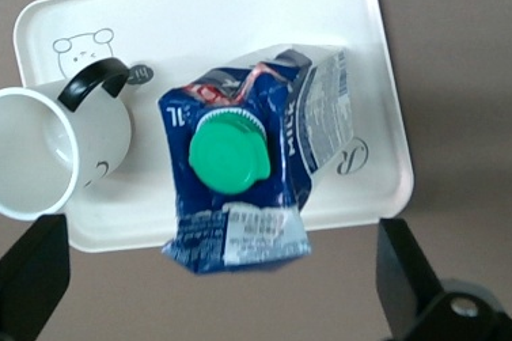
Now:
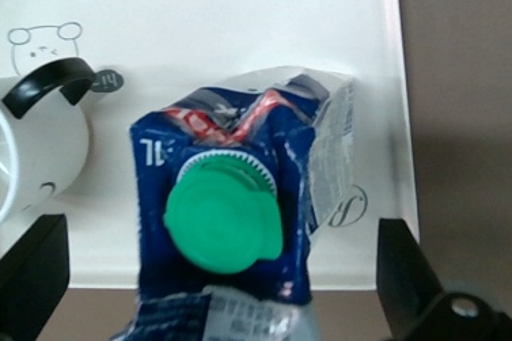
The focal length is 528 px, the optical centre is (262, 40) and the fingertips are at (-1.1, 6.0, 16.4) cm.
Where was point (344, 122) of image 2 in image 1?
[338, 85]
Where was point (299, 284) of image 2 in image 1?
[287, 194]
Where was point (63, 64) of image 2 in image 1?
[101, 64]
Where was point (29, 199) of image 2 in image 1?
[88, 176]
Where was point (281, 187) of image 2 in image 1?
[267, 129]
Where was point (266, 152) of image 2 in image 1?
[255, 107]
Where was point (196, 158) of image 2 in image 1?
[206, 116]
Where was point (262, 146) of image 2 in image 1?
[252, 102]
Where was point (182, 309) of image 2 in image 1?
[210, 223]
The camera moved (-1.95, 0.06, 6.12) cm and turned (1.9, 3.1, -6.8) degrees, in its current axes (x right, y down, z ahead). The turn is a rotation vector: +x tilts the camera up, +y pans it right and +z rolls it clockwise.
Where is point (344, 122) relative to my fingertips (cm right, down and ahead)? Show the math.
Same point in image 1: (338, 85)
Lens distortion: small
Corrected for the turn = (338, 85) rotated by (-1.9, -3.1, 6.8) degrees = (302, 109)
Parallax in x = 302 - 344 = -42 px
Pixels from centre = 302 - 262 = 40 px
Depth = (focal length · move right - pixels from centre · move ahead) / parallax = (528 · (-1.95) - 40 · 6.12) / (-42) = (-1029.6 - 244.8) / (-42) = -1274.4 / (-42) = 30.3 cm
Right of the camera = (x - centre x) · depth / focal length = (344 - 262) · 30.3 / 528 = 4.7 cm
Down from the camera = (y - centre y) · depth / focal length = (122 - 40) · 30.3 / 528 = 4.7 cm
From the fingertips = (right, down, depth) - fingertips = (4.7, 4.7, 30.3) - (-1.1, 6.0, 16.4) = (5.8, -1.3, 13.9) cm
Is that point where the fingertips would close? no
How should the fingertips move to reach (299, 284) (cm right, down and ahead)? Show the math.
Same point in image 1: (287, 194)
Lens distortion: small
Corrected for the turn = (287, 194) rotated by (-1.9, -3.1, 6.8) degrees = (239, 213)
Parallax in y = 213 - 284 = -71 px
Pixels from centre = 213 - 40 = 173 px
Depth = (focal length · move down - pixels from centre · move ahead) / parallax = (528 · 0.06 - 173 · 6.12) / (-71) = (31.68 - 1058.76) / (-71) = -1027.08 / (-71) = 14.5 cm
Right of the camera = (x - centre x) · depth / focal length = (299 - 262) · 14.5 / 528 = 1.0 cm
Down from the camera = (y - centre y) · depth / focal length = (284 - 40) · 14.5 / 528 = 6.7 cm
From the fingertips = (right, down, depth) - fingertips = (1.0, 6.7, 14.5) - (-1.1, 6.0, 16.4) = (2.1, 0.7, -1.9) cm
Is that point where the fingertips would close? maybe
